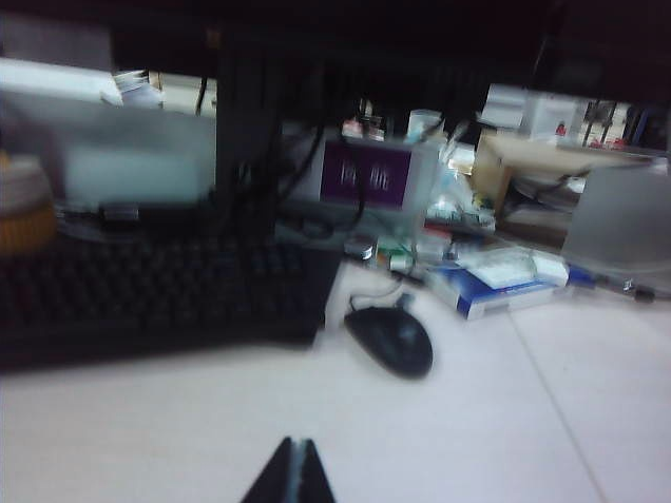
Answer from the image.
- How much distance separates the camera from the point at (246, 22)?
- about 405 millimetres
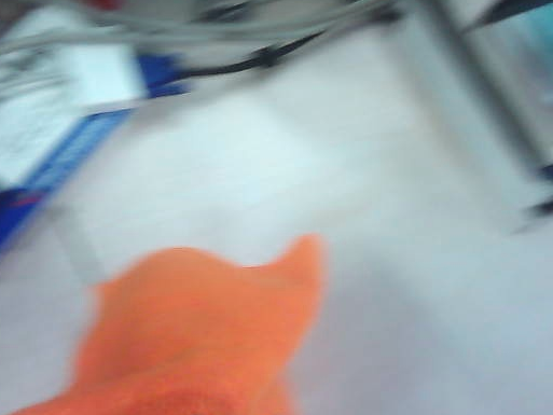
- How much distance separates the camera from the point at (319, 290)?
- about 361 millimetres
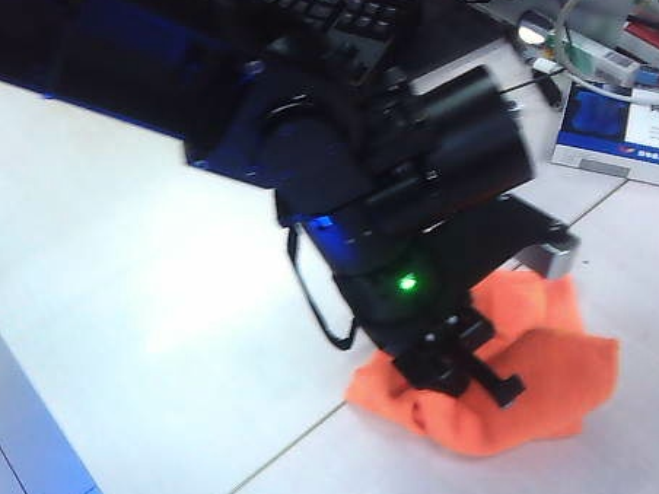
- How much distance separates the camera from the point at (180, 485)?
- about 429 millimetres
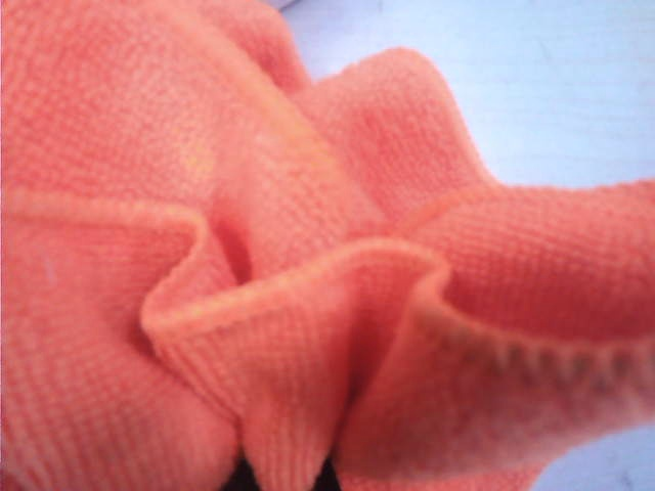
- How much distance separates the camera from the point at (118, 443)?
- about 66 millimetres
